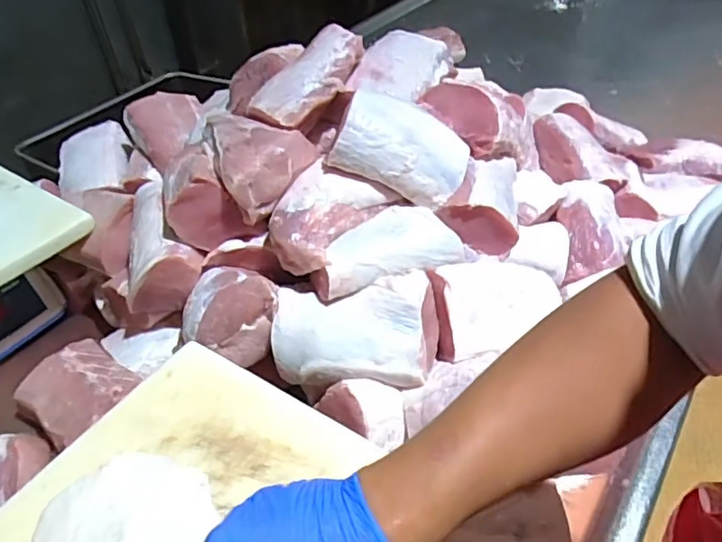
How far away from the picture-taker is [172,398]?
527 mm

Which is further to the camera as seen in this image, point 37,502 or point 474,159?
point 474,159

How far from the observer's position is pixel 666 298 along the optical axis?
12.25 inches

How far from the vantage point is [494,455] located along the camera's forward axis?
310mm

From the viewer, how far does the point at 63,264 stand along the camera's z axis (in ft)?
2.88

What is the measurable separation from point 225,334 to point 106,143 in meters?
0.57

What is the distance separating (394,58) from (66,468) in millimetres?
631

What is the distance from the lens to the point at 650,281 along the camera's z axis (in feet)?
1.05

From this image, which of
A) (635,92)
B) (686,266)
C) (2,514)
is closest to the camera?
(686,266)

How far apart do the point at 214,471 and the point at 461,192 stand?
40.9 centimetres

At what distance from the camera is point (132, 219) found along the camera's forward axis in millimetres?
793

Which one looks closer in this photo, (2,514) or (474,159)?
(2,514)

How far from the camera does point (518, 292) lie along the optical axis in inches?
28.06

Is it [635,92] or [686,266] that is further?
[635,92]

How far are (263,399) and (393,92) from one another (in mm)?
449

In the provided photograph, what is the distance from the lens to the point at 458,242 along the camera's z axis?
2.253 feet

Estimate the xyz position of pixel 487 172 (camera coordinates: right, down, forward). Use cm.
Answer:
(16.2, -12.5, 72.7)

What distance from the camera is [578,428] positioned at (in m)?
0.32

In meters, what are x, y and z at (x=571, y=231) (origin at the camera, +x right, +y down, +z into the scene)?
(0.291, -0.054, 0.787)

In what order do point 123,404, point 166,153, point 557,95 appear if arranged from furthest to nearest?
point 557,95 → point 166,153 → point 123,404

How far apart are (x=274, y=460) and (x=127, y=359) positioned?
0.35m

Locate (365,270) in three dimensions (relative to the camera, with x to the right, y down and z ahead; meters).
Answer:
(0.005, -0.001, 0.644)

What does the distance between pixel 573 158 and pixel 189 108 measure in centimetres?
64.3
